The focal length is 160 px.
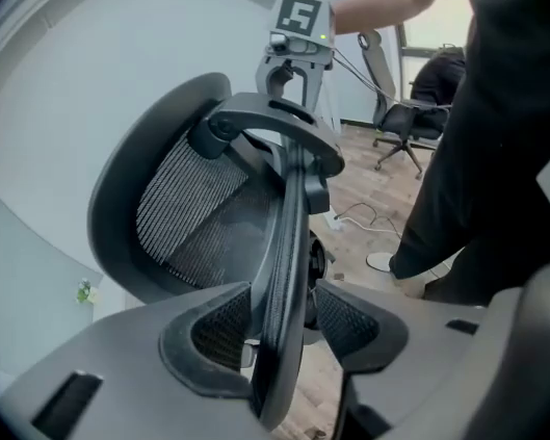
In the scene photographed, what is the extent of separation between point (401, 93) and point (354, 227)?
5.772ft

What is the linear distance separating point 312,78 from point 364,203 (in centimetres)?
124.5

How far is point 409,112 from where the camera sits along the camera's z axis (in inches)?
29.68

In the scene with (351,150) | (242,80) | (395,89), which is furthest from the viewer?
(351,150)

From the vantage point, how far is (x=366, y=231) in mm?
1085

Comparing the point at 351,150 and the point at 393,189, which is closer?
the point at 393,189

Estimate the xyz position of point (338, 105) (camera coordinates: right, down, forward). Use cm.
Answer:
(84.7, -155.7, 172.4)

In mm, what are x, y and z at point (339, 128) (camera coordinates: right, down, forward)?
(888, -1276, 1872)

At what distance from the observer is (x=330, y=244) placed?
3.800 feet

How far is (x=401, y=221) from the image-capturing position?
1000 mm

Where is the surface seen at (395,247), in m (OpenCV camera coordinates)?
(0.846, 0.202, 0.927)

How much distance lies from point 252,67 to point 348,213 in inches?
70.38

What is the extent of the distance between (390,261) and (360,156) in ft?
4.021

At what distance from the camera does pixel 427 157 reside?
1.177 metres

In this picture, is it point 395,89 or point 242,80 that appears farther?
point 242,80

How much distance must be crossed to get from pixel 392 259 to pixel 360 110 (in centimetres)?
191.2

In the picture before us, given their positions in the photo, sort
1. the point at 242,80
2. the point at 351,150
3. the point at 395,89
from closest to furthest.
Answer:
the point at 395,89 → the point at 242,80 → the point at 351,150

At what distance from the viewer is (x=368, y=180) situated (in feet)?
4.336

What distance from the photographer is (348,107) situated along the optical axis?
1677 millimetres

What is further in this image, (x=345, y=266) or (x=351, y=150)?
(x=351, y=150)

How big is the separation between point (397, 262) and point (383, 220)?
481 mm

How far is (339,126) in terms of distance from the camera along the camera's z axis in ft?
6.057

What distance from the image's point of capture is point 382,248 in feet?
3.181
